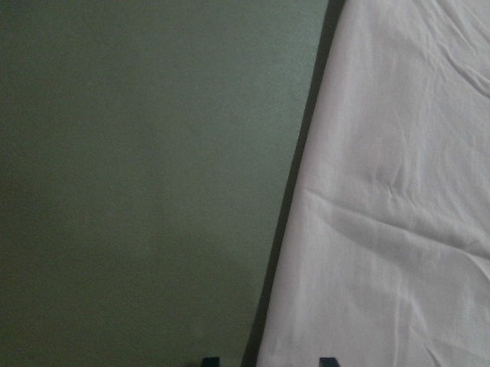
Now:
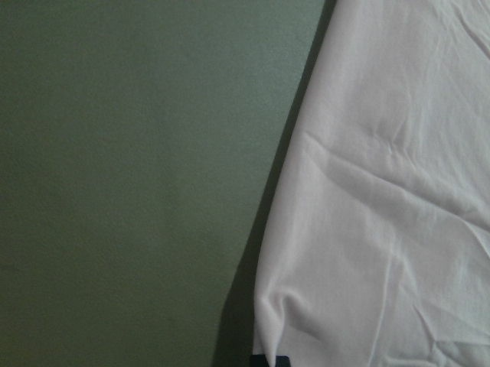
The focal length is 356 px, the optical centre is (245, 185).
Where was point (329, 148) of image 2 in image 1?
[331, 200]
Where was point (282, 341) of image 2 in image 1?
out of view
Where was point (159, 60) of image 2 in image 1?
[163, 137]
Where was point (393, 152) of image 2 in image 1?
[393, 196]
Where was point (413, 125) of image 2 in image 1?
[410, 167]
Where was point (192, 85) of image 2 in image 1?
[196, 156]
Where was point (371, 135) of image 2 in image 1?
[371, 182]
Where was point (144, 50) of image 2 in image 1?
[148, 128]
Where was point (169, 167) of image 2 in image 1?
[179, 239]
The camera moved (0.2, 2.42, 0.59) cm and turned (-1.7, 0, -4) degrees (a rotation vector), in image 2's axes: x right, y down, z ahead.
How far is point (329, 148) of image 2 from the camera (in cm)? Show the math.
In image 1: (331, 200)
Lens distortion: small
With the camera's turn undone = (331, 200) rotated by (1.7, 0, 4) degrees = (330, 195)
Disparity in y = 195 - 148 = 47 px
Pixels from centre = 195 - 185 = 10 px
Depth = (focal length · move down - pixels from centre · move ahead) / disparity = (356 · 2.42 - 10 · 0.59) / 47 = (861.52 - 5.9) / 47 = 855.62 / 47 = 18.2 cm
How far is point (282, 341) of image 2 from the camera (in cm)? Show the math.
In image 1: out of view, so can't triangulate
Depth by eye ≈ 16.0 cm
